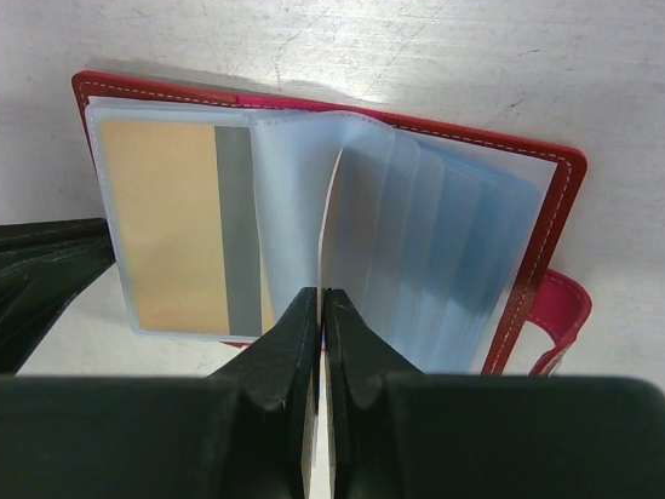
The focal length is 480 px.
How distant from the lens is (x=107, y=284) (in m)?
0.216

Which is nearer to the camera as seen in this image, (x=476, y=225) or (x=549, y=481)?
(x=549, y=481)

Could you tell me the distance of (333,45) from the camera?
0.131 metres

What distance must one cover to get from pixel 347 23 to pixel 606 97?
7.0 centimetres

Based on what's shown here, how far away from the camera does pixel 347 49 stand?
0.131 meters

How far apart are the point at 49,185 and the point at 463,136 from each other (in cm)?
16.2

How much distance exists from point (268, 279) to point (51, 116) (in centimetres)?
9.9

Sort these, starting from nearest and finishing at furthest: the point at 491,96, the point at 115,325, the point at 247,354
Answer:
1. the point at 247,354
2. the point at 491,96
3. the point at 115,325

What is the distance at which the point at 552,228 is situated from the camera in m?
0.143

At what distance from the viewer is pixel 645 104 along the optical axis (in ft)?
0.391

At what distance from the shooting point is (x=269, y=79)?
5.56 inches

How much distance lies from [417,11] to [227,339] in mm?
137

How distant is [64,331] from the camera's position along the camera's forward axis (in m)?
0.248

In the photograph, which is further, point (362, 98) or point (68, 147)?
point (68, 147)

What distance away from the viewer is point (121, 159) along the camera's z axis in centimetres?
15.1

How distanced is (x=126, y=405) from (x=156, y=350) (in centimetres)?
21.9

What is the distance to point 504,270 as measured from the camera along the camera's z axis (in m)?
0.154

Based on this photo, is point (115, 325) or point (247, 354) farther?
point (115, 325)

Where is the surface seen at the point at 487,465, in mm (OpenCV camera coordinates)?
(10, 14, 30)

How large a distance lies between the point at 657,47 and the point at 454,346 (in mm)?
111

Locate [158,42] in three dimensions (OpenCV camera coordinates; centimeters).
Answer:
(-5.4, -6.4, 14.4)

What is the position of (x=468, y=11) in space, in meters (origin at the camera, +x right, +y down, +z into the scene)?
(0.034, -0.060, 0.118)

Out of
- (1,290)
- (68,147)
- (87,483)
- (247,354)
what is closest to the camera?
(87,483)
